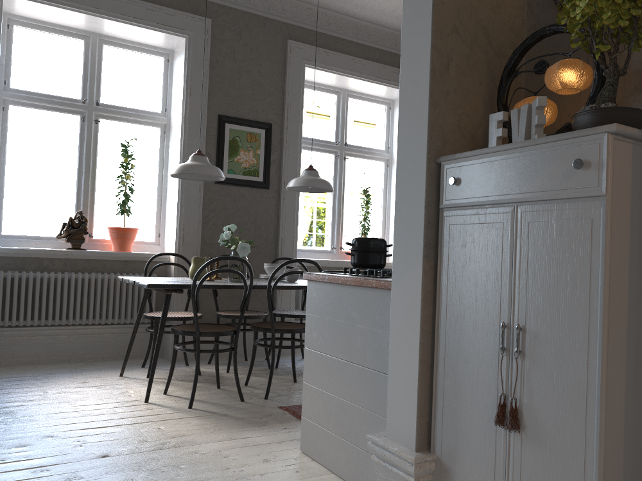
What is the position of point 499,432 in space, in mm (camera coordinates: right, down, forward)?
(523, 563, 1643)

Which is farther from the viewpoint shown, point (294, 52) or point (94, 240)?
point (294, 52)

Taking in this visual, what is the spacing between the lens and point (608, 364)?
137 cm

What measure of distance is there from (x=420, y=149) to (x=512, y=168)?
1.31 feet

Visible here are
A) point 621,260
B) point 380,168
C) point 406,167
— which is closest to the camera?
point 621,260

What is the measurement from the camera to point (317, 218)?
33.2 feet

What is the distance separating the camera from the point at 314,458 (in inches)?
102

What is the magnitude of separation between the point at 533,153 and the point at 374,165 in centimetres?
923

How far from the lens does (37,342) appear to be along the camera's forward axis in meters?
4.56

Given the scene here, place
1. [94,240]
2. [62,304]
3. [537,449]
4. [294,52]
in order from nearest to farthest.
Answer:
1. [537,449]
2. [62,304]
3. [94,240]
4. [294,52]

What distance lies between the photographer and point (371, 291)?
2.26 metres

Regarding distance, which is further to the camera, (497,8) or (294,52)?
(294,52)

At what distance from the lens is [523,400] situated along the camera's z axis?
62.0 inches

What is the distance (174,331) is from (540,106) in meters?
2.63

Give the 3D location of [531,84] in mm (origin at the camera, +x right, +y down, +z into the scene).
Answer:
(798, -592, 2123)

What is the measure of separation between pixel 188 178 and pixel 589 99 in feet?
10.0

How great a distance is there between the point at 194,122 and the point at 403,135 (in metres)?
3.28

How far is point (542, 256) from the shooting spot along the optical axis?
154cm

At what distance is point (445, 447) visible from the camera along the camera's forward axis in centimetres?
184

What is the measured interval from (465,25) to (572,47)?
0.48 metres

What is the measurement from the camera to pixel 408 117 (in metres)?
2.03

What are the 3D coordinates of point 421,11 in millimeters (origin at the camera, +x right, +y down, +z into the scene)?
(354, -809, 1995)
